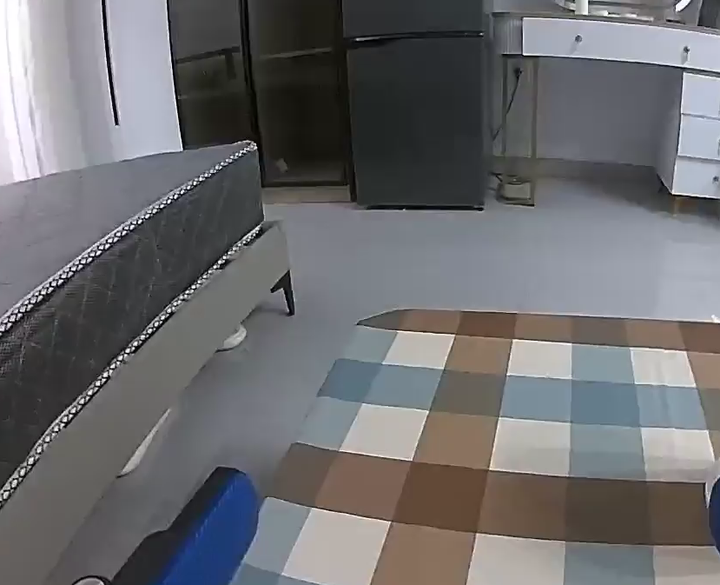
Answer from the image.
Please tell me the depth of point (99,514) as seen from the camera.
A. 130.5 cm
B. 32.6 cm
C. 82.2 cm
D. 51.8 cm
C.
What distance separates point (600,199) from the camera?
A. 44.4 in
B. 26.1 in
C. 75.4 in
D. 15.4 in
C.
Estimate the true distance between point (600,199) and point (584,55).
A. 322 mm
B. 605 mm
B.
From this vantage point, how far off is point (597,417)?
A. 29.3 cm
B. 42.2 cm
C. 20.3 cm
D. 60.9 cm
B.
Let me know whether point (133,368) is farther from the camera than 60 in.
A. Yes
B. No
B.
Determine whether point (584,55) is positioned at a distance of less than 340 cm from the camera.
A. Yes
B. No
A.
